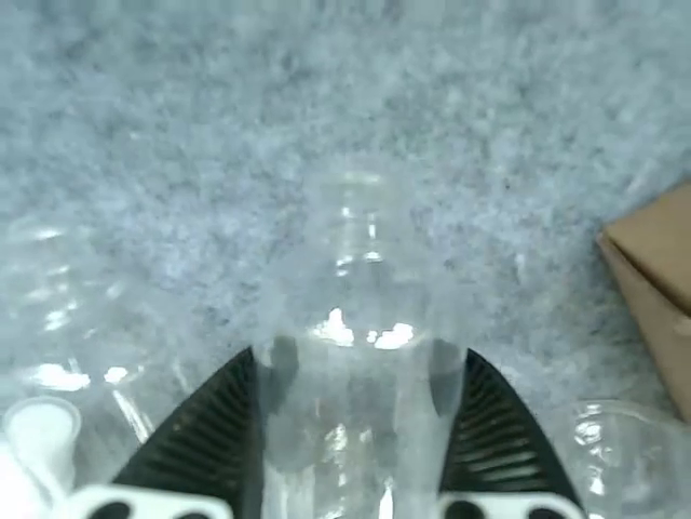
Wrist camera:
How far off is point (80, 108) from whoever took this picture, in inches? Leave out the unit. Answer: 3.9
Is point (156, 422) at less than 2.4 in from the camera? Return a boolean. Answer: False
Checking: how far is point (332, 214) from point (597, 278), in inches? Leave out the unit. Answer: 2.5
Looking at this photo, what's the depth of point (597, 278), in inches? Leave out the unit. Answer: 4.4
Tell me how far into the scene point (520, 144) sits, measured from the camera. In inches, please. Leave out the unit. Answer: 3.9
